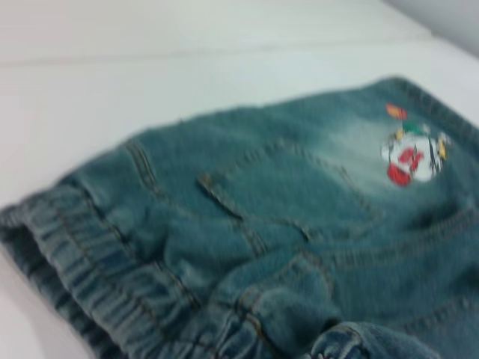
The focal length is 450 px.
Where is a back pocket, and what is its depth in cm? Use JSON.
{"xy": [281, 183], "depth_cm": 36.3}
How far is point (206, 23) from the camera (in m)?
0.583
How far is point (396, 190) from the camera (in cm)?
41.2
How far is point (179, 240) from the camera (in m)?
0.267
